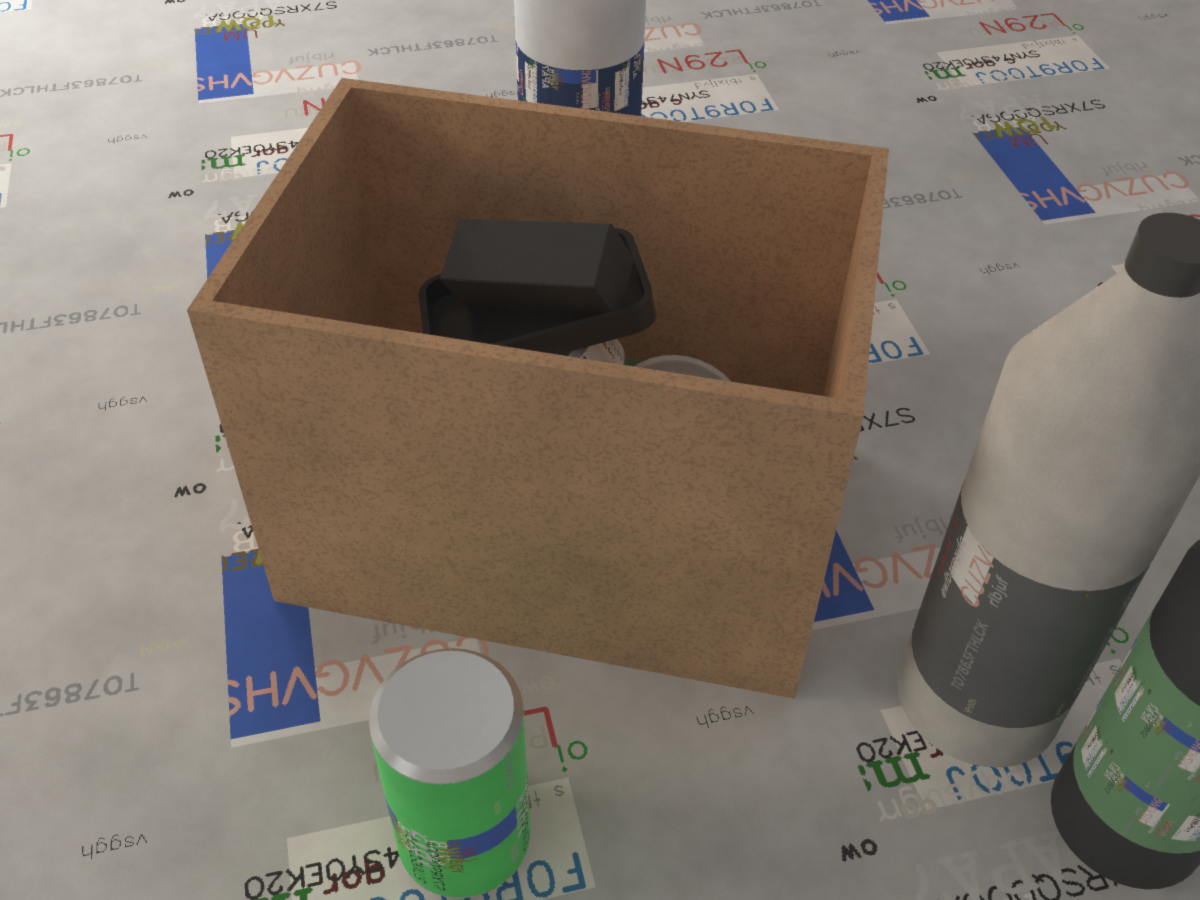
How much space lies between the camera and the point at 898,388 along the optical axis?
0.845 metres

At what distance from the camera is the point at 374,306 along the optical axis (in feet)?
2.565

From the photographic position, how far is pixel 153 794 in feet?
2.085

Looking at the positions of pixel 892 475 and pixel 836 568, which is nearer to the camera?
pixel 836 568

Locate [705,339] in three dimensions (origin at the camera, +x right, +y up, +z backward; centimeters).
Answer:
(6.4, 6.7, -76.2)

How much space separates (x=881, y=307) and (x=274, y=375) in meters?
0.485

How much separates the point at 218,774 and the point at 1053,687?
0.420 m

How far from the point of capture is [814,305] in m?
0.725

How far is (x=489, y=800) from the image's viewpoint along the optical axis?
1.761 ft

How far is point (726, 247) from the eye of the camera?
708 millimetres

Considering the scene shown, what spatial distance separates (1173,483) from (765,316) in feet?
0.962

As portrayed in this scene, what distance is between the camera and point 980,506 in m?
0.548

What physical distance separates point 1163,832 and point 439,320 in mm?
437

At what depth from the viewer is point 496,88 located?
109.3cm

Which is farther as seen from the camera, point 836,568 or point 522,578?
point 836,568

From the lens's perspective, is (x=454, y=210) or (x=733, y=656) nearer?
(x=733, y=656)

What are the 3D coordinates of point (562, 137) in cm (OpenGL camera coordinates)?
(-2.0, 17.0, -67.8)
